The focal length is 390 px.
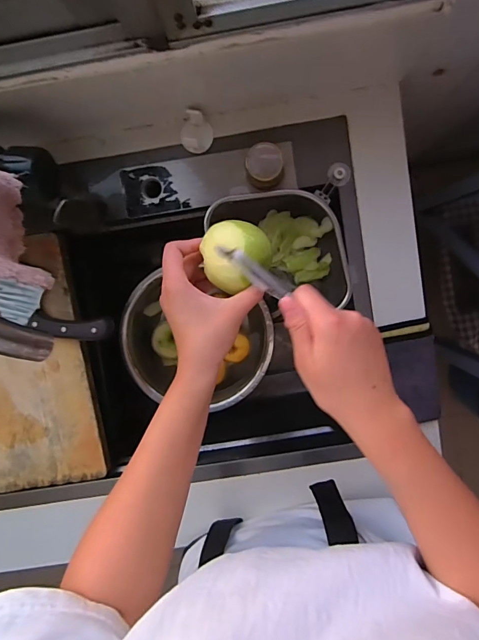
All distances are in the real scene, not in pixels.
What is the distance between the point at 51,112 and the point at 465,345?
959 mm

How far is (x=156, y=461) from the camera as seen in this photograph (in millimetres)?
352

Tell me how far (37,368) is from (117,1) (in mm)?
450

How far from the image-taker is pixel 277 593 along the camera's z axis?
27.3cm

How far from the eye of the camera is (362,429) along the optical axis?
1.031ft

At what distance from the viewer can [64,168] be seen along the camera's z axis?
0.523 m

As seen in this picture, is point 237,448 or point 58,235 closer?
point 58,235

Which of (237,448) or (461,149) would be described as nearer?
(237,448)

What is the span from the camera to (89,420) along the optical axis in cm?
57.3

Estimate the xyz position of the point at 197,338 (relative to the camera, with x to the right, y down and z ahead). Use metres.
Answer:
(-0.037, 0.016, 0.355)

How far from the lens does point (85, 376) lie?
0.565 meters

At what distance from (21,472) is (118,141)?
48.5 cm

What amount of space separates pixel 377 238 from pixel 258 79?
0.819 ft

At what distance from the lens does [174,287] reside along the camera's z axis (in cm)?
36.2

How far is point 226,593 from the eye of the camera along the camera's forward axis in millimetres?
277

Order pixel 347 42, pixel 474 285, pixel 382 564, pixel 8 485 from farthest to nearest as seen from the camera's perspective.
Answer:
1. pixel 474 285
2. pixel 8 485
3. pixel 347 42
4. pixel 382 564

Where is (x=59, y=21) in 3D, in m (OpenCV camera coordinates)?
(-0.149, -0.249, 0.328)

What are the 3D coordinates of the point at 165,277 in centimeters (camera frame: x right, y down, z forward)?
(-6.7, -4.0, 36.9)

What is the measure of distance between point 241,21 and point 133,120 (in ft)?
0.714

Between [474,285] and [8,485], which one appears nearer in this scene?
[8,485]

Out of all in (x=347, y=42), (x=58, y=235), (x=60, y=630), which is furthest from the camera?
(x=58, y=235)

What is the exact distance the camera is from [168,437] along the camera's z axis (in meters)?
0.354

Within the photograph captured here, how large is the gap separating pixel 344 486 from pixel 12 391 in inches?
18.65
